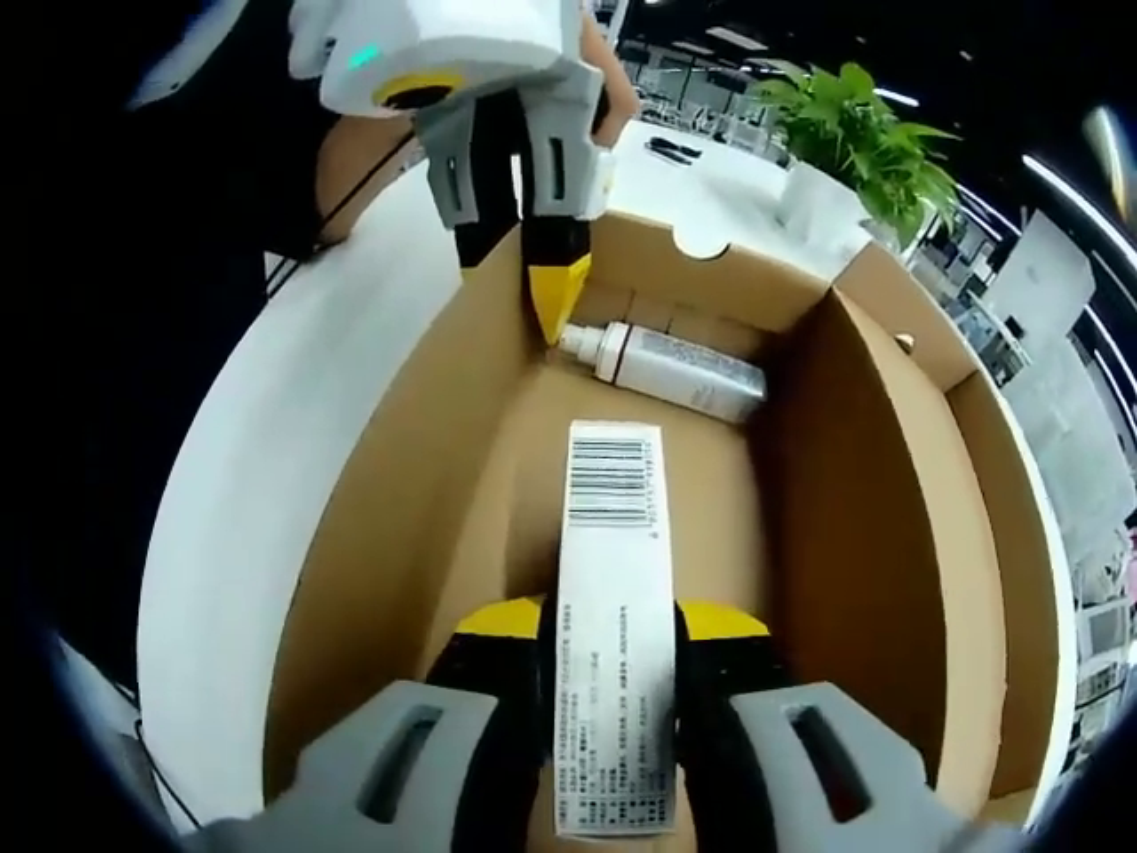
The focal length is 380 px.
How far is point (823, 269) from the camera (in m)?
0.424
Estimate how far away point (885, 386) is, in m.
0.115
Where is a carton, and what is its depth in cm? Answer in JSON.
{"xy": [866, 519], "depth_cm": 11.1}
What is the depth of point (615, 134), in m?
0.120
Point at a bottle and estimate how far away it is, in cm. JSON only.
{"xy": [649, 363], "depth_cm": 18.8}
